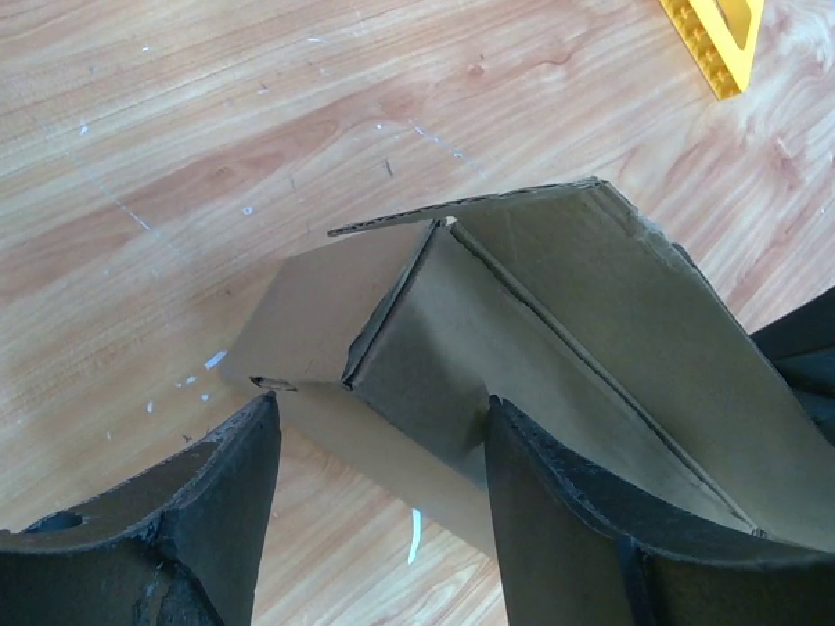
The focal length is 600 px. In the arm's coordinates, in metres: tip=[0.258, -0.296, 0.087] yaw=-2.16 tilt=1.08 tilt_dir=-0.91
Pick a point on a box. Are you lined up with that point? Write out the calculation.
Box: pixel (521, 297)
Where the gripper would land, going straight down: (381, 407)
Offset right in the picture ~ 0.025 m
Offset up in the picture ~ 0.027 m
Picture right, in the arm's axes = (cos(yaw), sin(yaw)) = (cos(-2.16), sin(-2.16)) = (-0.556, -0.831)
Picture up, in the arm's axes = (-sin(yaw), cos(yaw)) = (0.831, -0.556)
Move = offset right * picture right + offset up * picture up = 0.025 * (-0.556, -0.831) + 0.027 * (0.831, -0.556) = (0.009, -0.036) m
Goal = tip + move = (0.258, -0.296) + (0.009, -0.036) = (0.267, -0.332) m
Length of the move = sqrt(0.009**2 + (-0.036)**2) = 0.037 m
Lined up (within 0.02 m)? 0.037 >= 0.02, so no
